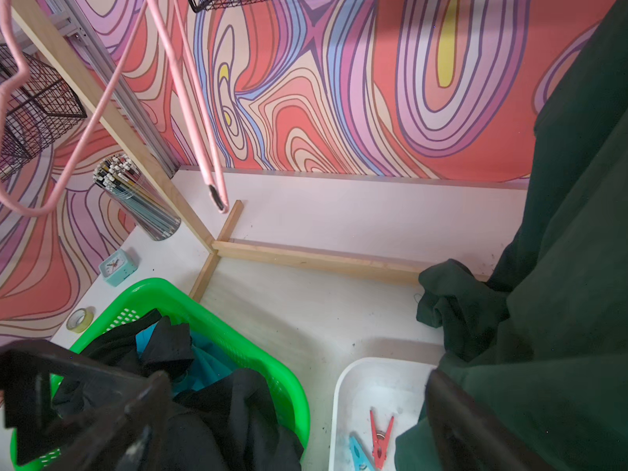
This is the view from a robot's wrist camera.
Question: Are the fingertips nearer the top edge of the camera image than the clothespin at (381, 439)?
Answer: Yes.

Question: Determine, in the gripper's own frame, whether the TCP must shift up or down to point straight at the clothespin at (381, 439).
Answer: You'd move down.

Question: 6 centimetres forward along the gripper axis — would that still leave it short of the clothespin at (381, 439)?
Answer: yes

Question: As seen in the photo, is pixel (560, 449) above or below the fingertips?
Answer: Pixel (560, 449) appears below the fingertips in the photo.

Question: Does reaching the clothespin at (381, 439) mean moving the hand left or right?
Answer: Right, that's it.

